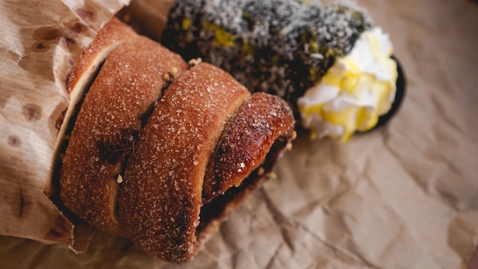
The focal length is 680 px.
Out of the golden brown crust near 168,147 and the point at 152,1, which is closer in?
golden brown crust near 168,147

Out of the point at 461,202 and the point at 130,203, which is closer in?
point at 130,203

Out of the white whipped cream and the point at 37,82, which is closer in?
point at 37,82

